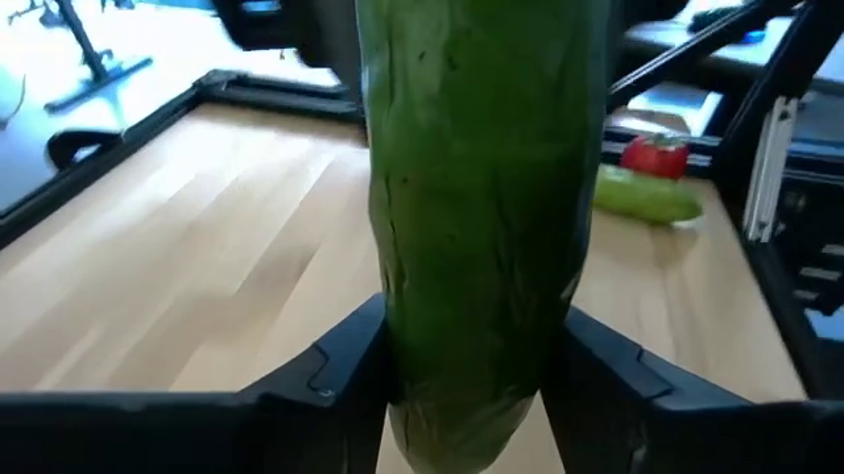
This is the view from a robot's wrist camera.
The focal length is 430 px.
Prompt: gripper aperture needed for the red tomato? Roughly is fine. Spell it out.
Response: Six centimetres

